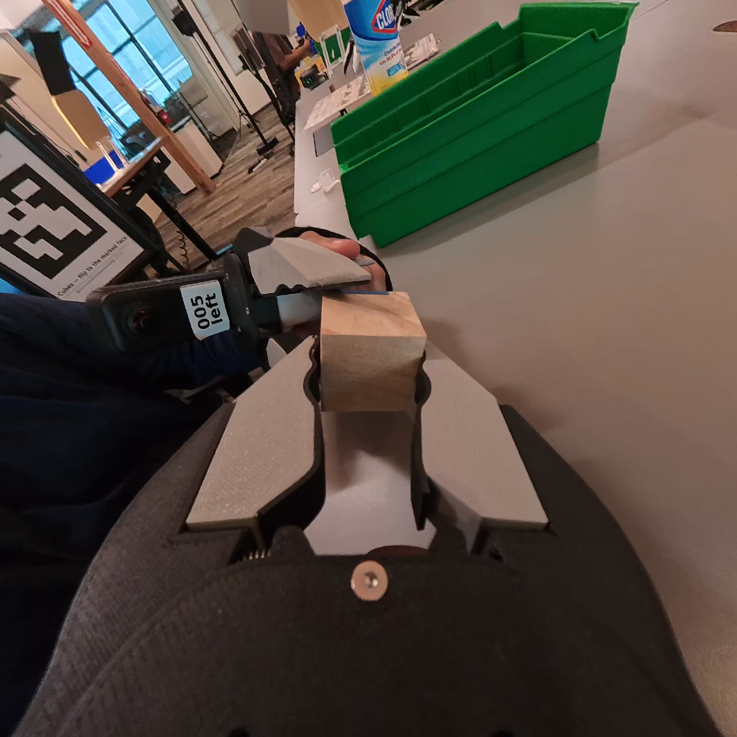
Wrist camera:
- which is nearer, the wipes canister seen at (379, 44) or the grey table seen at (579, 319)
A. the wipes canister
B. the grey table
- B
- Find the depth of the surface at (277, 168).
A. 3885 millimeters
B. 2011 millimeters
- A
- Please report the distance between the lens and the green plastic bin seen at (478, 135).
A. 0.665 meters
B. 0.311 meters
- B
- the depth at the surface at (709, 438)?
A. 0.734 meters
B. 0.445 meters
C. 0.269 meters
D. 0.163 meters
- D
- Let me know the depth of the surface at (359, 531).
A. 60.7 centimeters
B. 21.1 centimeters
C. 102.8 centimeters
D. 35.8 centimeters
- B
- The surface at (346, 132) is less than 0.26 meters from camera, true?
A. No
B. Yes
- A
